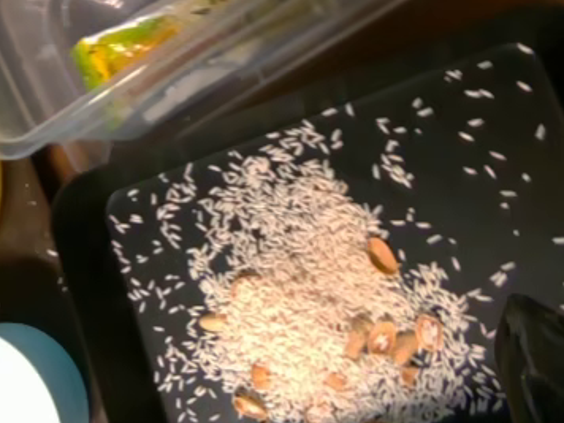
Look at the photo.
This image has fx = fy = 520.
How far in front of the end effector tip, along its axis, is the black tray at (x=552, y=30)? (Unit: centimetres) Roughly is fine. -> around 16 centimetres
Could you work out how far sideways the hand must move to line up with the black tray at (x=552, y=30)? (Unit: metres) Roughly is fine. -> 0.14 metres to the right
